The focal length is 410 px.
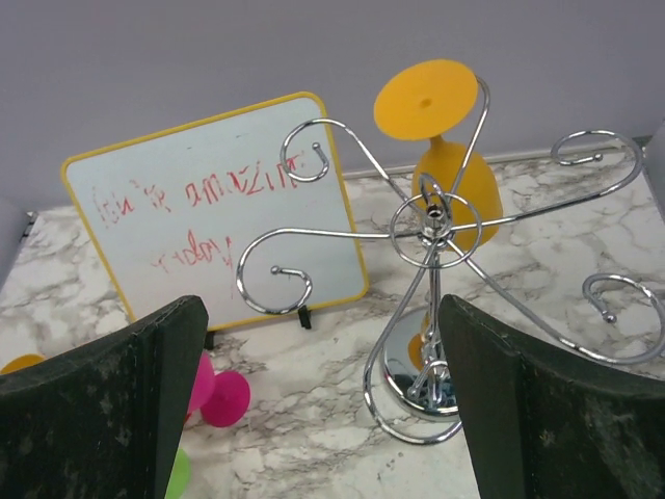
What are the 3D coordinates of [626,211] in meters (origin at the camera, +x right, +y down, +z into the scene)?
(0.416, -0.059, 0.576)

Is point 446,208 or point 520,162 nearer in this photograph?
point 446,208

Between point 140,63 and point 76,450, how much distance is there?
0.57 metres

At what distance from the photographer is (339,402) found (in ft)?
1.74

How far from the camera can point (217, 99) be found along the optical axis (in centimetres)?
58.0

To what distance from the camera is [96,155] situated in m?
0.50

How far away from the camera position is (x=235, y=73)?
0.54 m

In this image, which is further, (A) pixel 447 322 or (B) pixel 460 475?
(B) pixel 460 475

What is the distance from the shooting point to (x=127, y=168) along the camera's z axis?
0.51 m

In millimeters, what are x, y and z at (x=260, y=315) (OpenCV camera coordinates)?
(-108, 90, 583)

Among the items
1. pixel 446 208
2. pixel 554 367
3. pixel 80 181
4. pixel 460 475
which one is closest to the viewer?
pixel 554 367

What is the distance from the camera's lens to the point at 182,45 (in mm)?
501

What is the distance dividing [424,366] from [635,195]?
15.82 inches

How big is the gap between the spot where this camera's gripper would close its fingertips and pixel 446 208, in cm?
12.2

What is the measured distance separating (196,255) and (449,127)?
0.39 meters

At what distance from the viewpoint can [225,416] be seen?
548 millimetres

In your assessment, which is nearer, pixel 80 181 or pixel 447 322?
pixel 447 322

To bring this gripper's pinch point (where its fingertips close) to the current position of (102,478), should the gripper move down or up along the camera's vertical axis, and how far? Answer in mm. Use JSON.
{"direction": "down", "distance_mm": 28}

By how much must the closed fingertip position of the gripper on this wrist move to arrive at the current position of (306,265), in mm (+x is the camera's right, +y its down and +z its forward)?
(-34, -2, 404)

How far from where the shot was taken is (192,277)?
0.56 meters

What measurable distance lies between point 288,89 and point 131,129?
0.27m

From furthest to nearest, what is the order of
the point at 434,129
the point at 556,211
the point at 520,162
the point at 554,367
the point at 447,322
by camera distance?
the point at 520,162 > the point at 556,211 > the point at 434,129 > the point at 447,322 > the point at 554,367

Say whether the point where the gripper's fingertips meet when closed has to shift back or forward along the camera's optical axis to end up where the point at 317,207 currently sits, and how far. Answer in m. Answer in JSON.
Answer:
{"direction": "forward", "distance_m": 0.374}

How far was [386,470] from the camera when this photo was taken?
1.575 ft

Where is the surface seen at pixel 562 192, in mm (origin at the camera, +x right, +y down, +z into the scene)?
(344, -90, 612)

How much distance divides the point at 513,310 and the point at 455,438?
0.18 metres

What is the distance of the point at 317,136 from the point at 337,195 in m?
0.08
